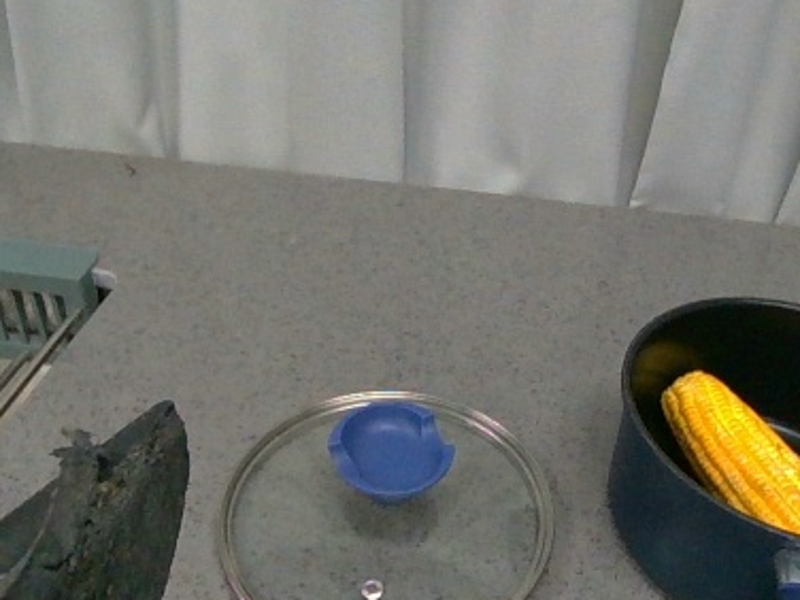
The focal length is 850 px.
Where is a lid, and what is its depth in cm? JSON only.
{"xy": [375, 579], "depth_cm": 40.4}
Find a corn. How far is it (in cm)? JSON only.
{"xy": [735, 447], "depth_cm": 41.4}
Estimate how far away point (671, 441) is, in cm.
46.6
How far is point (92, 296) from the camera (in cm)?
61.8
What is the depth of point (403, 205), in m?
0.713
